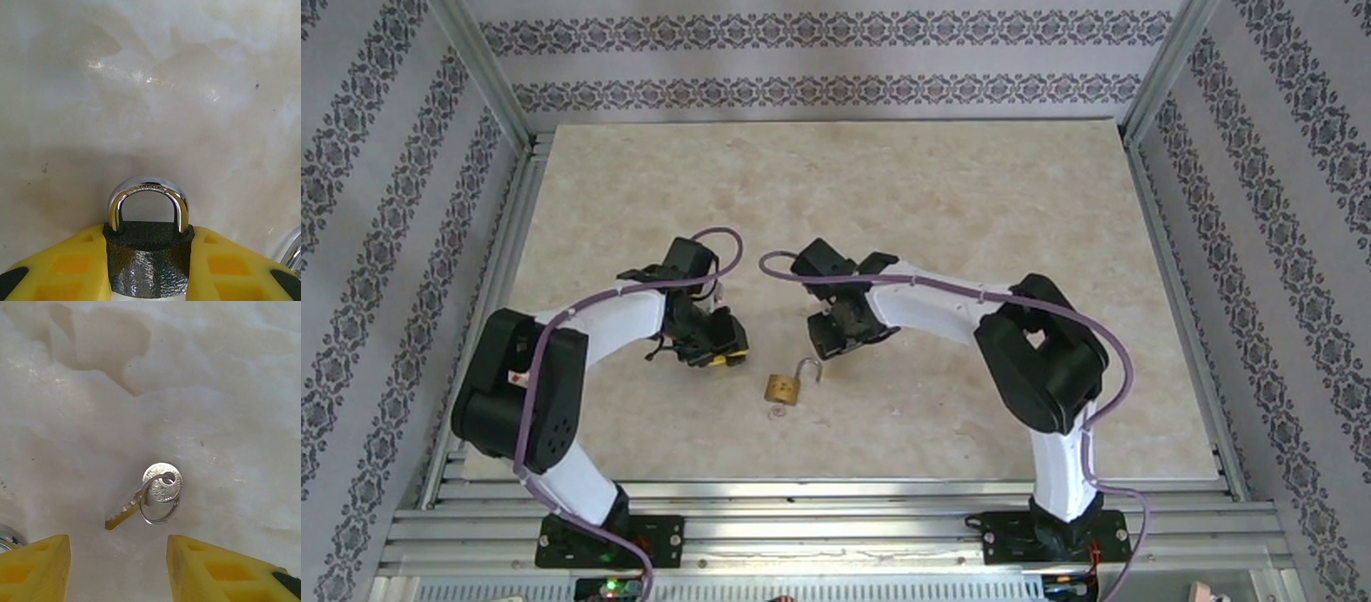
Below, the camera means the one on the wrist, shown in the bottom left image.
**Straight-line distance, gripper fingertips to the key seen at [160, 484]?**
31 millimeters.

